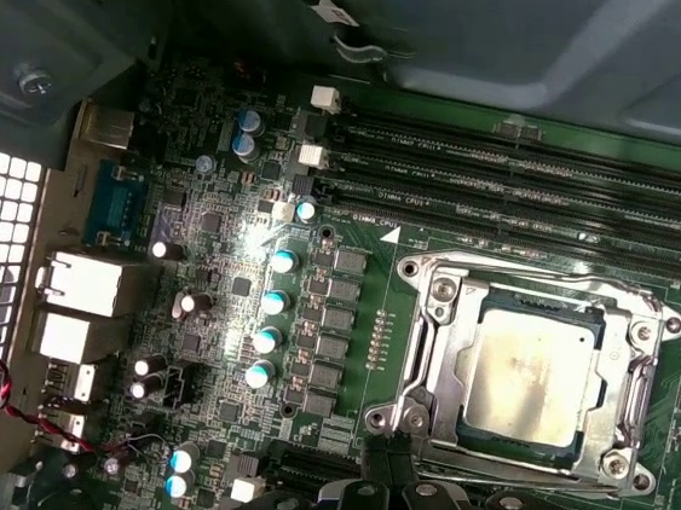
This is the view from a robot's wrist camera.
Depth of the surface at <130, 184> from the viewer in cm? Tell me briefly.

I'd say 17.8 cm.

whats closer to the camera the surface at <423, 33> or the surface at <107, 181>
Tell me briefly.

The surface at <423, 33>, I think.

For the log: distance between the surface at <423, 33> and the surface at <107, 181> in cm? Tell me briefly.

About 11.9 cm.

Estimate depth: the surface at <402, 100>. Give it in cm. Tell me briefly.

Around 17.4 cm.

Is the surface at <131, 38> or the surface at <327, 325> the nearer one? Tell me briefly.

Should be the surface at <131, 38>.

